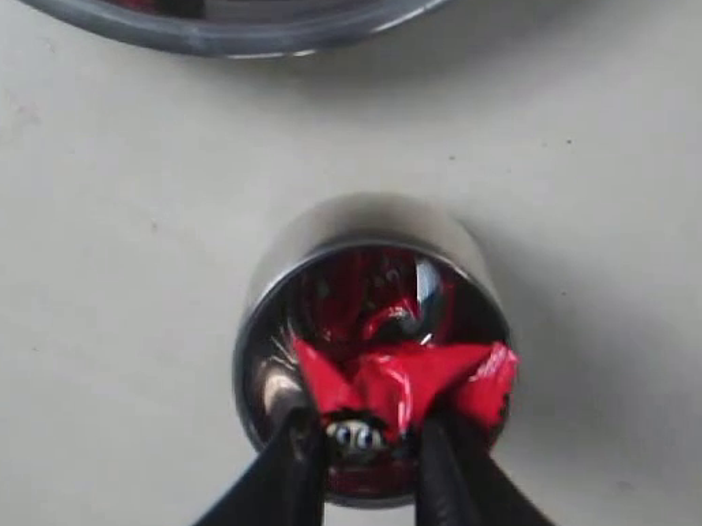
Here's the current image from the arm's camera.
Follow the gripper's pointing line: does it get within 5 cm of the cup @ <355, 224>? yes
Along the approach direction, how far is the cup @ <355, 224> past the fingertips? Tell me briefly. The remaining forward travel before the fingers are even with the cup @ <355, 224> is 5.1 cm.
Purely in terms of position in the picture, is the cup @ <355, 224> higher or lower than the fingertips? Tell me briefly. In the picture, the cup @ <355, 224> appears higher than the fingertips.
